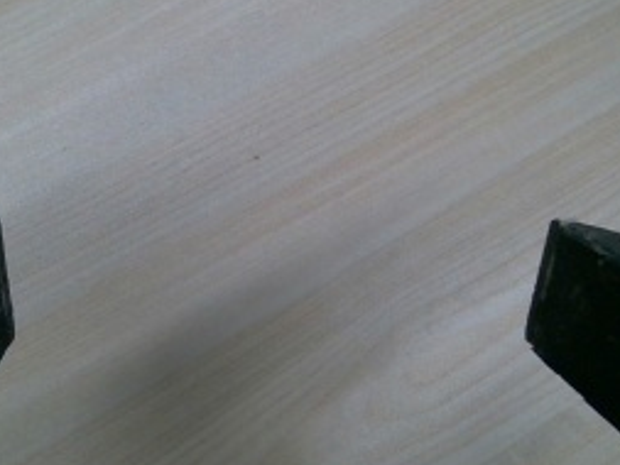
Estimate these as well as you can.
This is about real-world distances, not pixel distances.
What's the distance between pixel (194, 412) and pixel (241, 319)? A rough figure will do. 3 cm
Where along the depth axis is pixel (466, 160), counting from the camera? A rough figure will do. 17 cm
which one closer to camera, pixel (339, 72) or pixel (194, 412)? pixel (194, 412)
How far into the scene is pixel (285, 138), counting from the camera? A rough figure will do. 16 cm
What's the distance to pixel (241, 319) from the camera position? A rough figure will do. 14 cm
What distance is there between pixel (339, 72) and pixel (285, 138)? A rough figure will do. 3 cm
